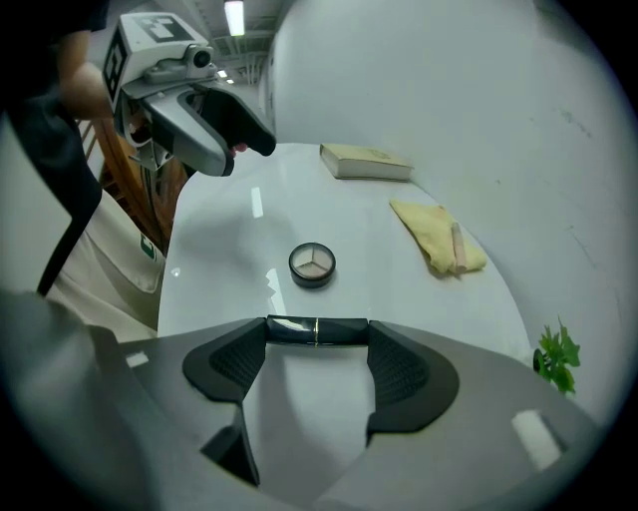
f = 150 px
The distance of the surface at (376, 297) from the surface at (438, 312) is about 8 centimetres.
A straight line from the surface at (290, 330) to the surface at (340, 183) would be 31 centimetres long.
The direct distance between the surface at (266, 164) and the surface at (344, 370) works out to 45 centimetres.
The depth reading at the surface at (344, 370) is 11 centimetres.
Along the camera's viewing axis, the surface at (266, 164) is 36 centimetres out.
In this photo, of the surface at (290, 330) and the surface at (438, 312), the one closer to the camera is the surface at (290, 330).
